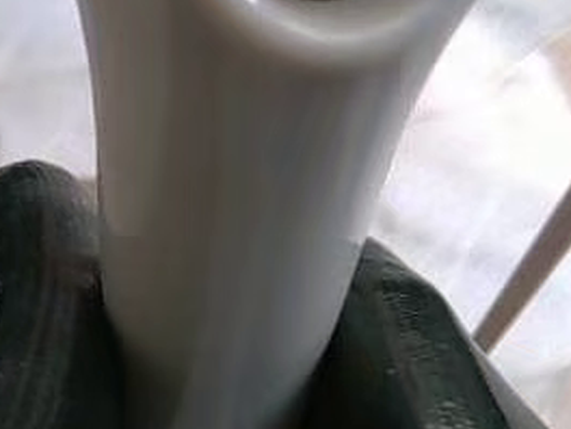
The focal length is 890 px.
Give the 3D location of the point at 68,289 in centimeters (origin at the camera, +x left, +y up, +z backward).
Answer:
(1.9, -0.6, -7.4)

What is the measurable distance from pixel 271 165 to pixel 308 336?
0.020m

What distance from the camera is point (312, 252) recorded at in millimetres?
67

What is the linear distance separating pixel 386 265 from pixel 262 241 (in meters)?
0.026

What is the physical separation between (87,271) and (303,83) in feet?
0.099

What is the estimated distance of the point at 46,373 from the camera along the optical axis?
65 mm

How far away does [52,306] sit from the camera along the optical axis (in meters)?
0.072

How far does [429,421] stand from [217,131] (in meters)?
0.027

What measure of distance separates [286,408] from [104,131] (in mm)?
33

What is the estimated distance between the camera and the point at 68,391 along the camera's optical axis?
65 mm

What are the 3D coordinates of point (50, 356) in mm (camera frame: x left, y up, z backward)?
(18, -11, -67)

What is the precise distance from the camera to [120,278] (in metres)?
0.070

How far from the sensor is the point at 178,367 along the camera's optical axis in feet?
0.241

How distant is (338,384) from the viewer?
0.256 feet

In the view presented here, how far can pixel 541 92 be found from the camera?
1.070 metres

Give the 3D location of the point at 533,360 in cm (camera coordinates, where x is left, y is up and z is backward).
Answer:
(-23.2, -13.9, -90.0)

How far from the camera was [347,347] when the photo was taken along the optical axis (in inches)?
3.10
